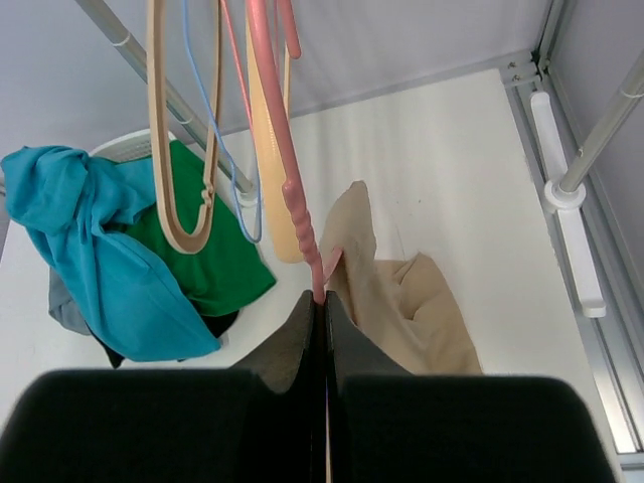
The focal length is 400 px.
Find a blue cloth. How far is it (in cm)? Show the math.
Pixel: (65, 193)
Edge pixels: (64, 147), (144, 361)
Apparent size = √((144 − 64)² + (361 − 147)²) = 228 px
Real size ≈ 37.0 cm
Depth = focal length × real size / apparent size = 400 × 37.0 / 228 = 64.9 cm
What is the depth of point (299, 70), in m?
0.70
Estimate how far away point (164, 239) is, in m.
0.62
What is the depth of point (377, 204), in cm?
66.8
